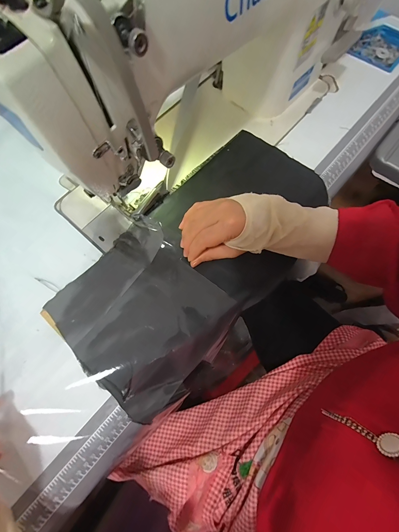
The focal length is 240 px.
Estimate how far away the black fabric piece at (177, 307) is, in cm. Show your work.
Edge pixels: (87, 375), (311, 171)
Actual size ≈ 41.2 cm
Size in pixels = √((311 - 87)² + (375 - 171)²) = 303 px
Depth = focal length · actual size / size in pixels = 240 · 41.2 / 303 = 32.6 cm
